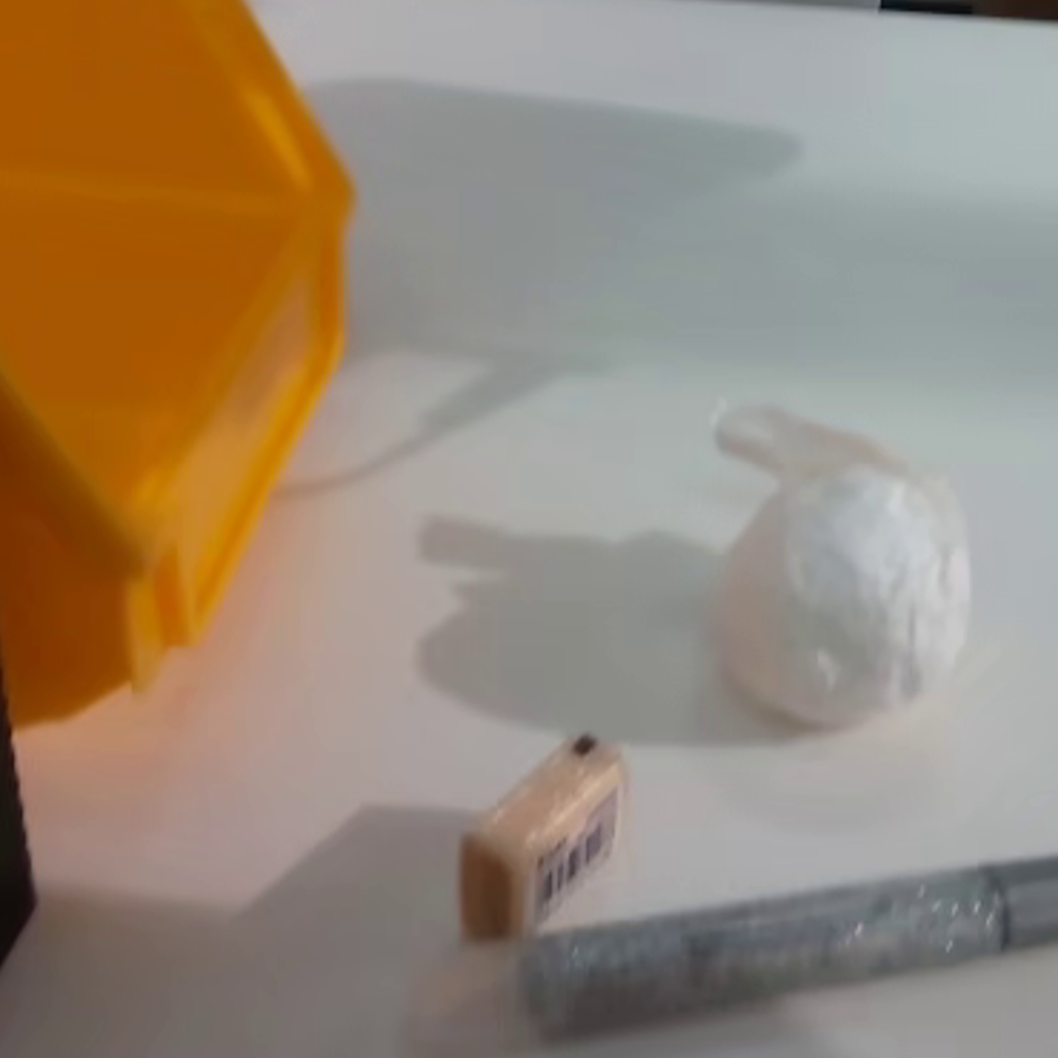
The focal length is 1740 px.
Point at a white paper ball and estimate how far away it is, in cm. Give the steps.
Pixel: (844, 593)
Opposite edges: (719, 567), (971, 571)
Size in pixels = sqrt((971 - 719)**2 + (571 - 567)**2) = 252 px
Physical size ~ 4.9 cm
Depth = focal length * physical size / size in pixels = 1740 * 4.9 / 252 = 33.8 cm
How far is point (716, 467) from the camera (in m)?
0.414
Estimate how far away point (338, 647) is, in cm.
35.4
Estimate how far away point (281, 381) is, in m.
0.364
